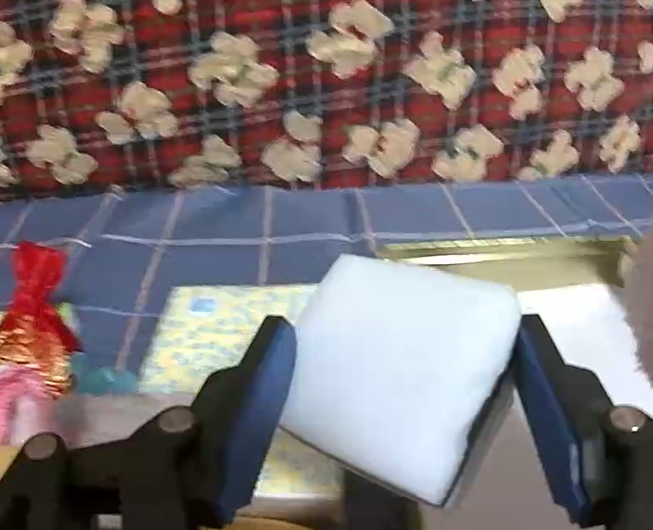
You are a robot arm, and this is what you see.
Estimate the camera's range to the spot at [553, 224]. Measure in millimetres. It's 427 millimetres away.
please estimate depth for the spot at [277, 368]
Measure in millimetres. Maybe 108 millimetres.
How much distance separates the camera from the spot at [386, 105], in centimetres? The depth is 45.5 centimetres.
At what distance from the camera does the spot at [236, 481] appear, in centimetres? Close to 8.0 centimetres.
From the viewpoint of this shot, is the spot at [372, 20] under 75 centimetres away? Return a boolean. true
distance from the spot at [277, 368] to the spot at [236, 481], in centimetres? Straight line: 3.3 centimetres.
